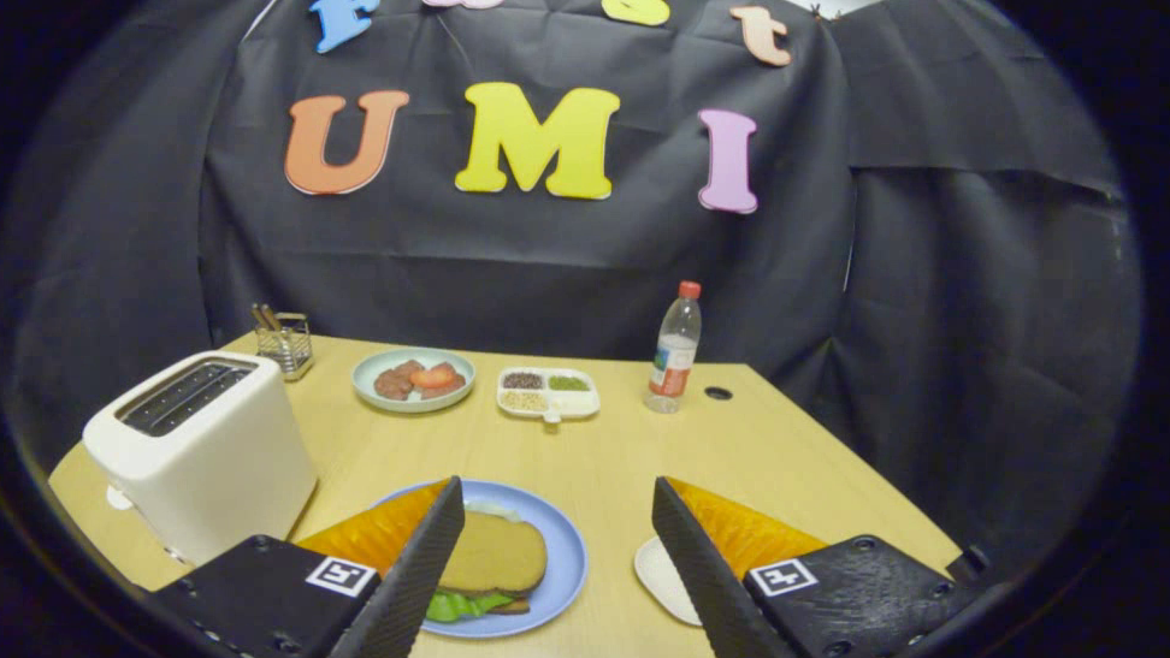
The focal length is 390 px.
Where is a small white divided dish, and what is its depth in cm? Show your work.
Position in the image: (588, 398)
Endpoints: (496, 393), (598, 397)
Size in the image = sqrt((598 - 496)^2 + (397 - 393)^2) = 102 px
True size ≈ 16.3 cm
Depth = focal length * true size / size in the image = 390 * 16.3 / 102 = 62.3 cm
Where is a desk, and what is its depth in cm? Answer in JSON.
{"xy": [622, 452], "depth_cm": 48.7}
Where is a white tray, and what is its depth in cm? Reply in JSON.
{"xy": [661, 579], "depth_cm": 26.2}
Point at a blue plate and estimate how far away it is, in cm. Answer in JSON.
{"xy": [562, 550], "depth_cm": 28.7}
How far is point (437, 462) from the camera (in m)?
0.420
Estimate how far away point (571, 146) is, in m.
0.822
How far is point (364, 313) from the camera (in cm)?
83.9
